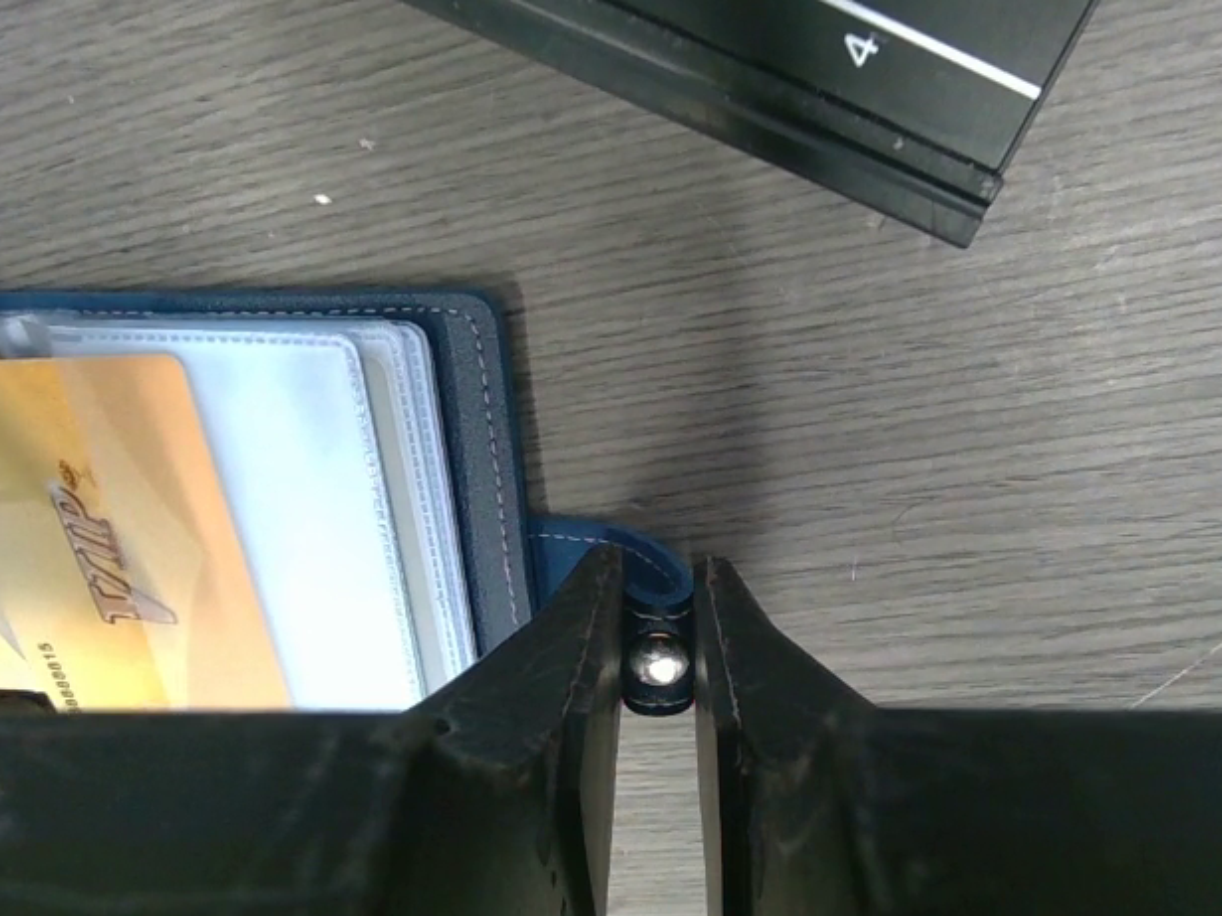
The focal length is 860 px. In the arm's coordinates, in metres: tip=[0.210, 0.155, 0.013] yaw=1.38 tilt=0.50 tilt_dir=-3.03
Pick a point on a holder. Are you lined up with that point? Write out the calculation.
Holder: at (783, 82)
Going straight down, the gripper lands at: (658, 577)
Offset right in the image: about 0.020 m
Offset up in the image: about 0.077 m
Image right, in the arm's axes = (cos(yaw), sin(yaw)) = (cos(1.38), sin(1.38)) = (0.190, 0.982)
Image up, in the arm's axes = (-sin(yaw), cos(yaw)) = (-0.982, 0.190)
Move = offset right * image right + offset up * image up = 0.020 * (0.190, 0.982) + 0.077 * (-0.982, 0.190) = (-0.072, 0.034) m
New position = tip + move = (0.210, 0.155) + (-0.072, 0.034) = (0.138, 0.189) m
Distance to move = sqrt((-0.072)^2 + 0.034^2) = 0.080 m
Lined up (within 0.02 m)? 0.080 >= 0.02, so no
